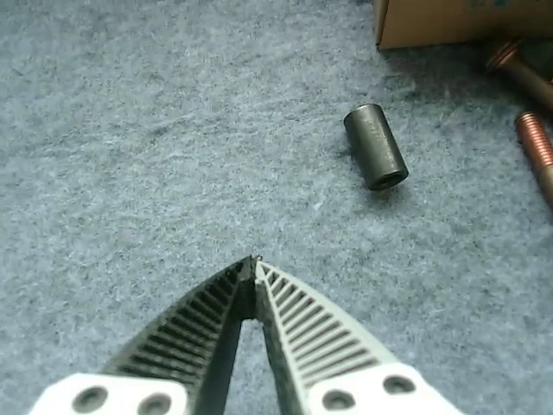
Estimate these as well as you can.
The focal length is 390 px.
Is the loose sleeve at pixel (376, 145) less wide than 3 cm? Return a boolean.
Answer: True
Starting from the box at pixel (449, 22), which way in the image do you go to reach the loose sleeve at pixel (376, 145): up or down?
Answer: down
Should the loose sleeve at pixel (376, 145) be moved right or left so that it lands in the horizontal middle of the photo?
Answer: left
